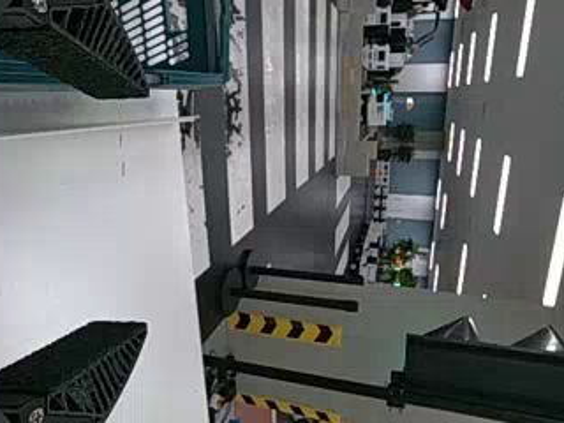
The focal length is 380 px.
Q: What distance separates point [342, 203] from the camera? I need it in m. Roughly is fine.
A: 7.80 meters.
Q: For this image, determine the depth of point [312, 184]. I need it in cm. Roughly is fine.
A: 494 centimeters.
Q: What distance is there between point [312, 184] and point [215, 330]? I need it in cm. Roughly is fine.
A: 279 centimeters.
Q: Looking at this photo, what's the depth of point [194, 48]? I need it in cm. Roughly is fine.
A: 40 centimeters.
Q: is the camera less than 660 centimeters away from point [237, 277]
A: Yes.
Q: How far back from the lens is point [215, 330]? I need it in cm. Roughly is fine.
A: 253 centimeters.
